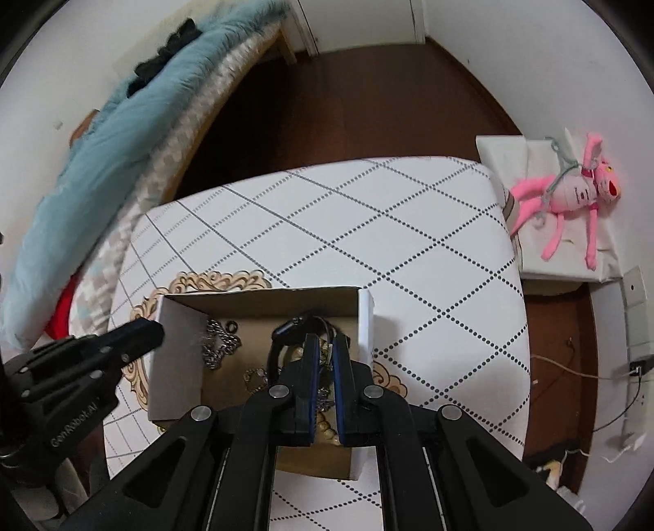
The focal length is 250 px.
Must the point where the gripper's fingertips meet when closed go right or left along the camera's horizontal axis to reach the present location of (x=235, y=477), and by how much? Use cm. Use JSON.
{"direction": "left", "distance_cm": 2.2}

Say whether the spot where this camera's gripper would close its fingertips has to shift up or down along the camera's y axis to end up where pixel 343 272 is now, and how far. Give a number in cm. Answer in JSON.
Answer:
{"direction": "up", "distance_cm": 4.1}

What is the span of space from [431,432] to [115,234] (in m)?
0.565

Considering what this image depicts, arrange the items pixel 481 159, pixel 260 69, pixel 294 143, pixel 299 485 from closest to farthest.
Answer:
pixel 299 485 < pixel 481 159 < pixel 294 143 < pixel 260 69

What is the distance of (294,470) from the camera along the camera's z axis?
4.73 inches

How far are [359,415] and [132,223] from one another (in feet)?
1.755

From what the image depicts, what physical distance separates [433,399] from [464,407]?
0.029 m

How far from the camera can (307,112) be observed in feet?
3.433

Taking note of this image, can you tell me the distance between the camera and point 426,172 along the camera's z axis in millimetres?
246

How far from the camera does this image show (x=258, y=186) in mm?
301

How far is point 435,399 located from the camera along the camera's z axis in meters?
0.172

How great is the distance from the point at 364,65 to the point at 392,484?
5.898 ft

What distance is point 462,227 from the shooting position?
0.704 ft

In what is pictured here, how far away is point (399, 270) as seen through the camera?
218 millimetres

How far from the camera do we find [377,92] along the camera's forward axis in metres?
1.001

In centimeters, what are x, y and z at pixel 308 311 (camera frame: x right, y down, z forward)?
(-1.3, 2.6, 19.8)

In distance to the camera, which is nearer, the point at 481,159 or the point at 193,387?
the point at 193,387

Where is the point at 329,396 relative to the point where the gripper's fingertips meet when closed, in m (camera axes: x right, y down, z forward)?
(0.003, 0.061, 0.063)

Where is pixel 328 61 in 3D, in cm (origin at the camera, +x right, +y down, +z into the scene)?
(2.0, -150.3, 127.5)

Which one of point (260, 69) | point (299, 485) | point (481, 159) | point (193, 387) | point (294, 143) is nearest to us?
point (299, 485)

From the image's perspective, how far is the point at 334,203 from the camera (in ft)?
0.856

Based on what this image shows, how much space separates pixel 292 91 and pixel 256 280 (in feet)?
4.735

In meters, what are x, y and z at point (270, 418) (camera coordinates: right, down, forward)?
(-0.016, 0.042, 0.065)

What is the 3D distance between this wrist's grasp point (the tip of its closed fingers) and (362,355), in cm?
2.2

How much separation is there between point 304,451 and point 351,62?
6.151 feet

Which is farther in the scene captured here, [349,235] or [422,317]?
[349,235]
